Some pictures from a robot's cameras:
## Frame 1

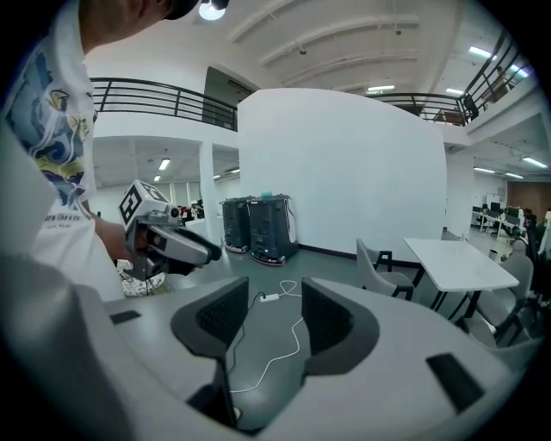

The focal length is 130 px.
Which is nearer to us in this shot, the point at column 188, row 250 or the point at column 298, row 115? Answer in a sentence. The point at column 188, row 250 is the nearer one.
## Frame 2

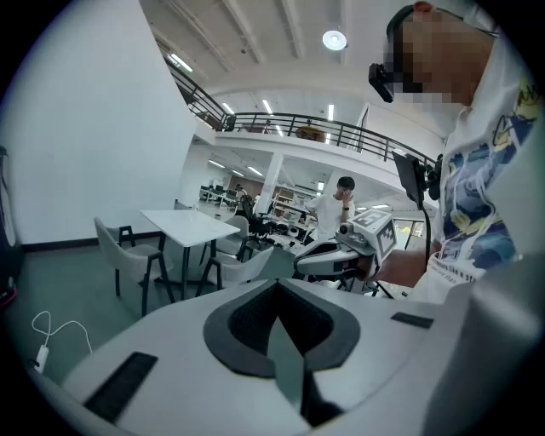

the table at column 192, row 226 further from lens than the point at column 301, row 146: no
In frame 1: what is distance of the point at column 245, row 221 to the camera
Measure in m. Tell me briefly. About 2.54 m from the camera.
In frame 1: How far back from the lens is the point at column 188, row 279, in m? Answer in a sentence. It's 1.64 m away.
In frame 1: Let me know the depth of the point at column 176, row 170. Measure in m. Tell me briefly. Roughly 4.56 m from the viewpoint.
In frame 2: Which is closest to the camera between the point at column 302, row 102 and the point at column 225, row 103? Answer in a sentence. The point at column 302, row 102 is nearer.
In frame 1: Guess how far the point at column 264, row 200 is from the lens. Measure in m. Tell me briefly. 1.93 m from the camera.
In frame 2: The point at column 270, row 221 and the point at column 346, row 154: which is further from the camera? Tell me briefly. the point at column 270, row 221
